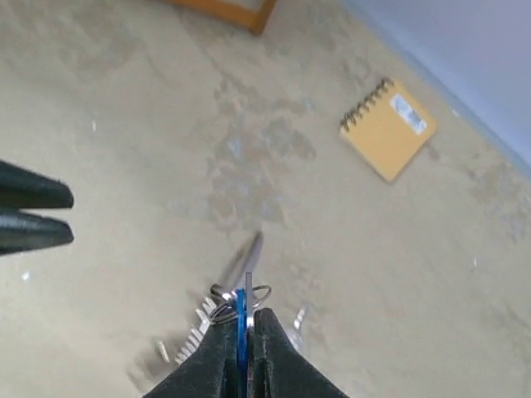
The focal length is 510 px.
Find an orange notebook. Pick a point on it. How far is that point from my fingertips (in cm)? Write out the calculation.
Where the fingertips would meet: pixel (246, 317), depth ≈ 15.0 cm
Orange notebook: pixel (388, 127), depth ≈ 56.6 cm
Ahead = object depth - fingertip depth = 56.6 - 15.0 = 41.6 cm
Right of the fingertips ≈ 15.7 cm
Down from the fingertips ≈ -16.8 cm
Straight-line distance = sqrt(ahead^2 + right^2 + down^2) = sqrt(41.6^2 + 15.7^2 + (-16.8)^2) = 47.5 cm
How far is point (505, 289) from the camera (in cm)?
57.2
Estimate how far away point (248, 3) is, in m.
0.562
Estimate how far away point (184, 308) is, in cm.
46.9
